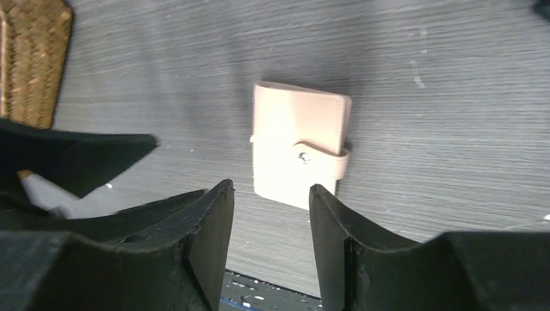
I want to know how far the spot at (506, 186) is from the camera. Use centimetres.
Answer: 18.7 centimetres
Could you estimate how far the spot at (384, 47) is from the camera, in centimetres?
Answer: 18.4 centimetres
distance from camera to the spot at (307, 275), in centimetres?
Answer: 30.9 centimetres
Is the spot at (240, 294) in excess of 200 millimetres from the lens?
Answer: Yep
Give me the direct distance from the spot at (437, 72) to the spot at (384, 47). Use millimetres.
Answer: 37 millimetres
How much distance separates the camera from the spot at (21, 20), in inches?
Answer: 10.2 inches
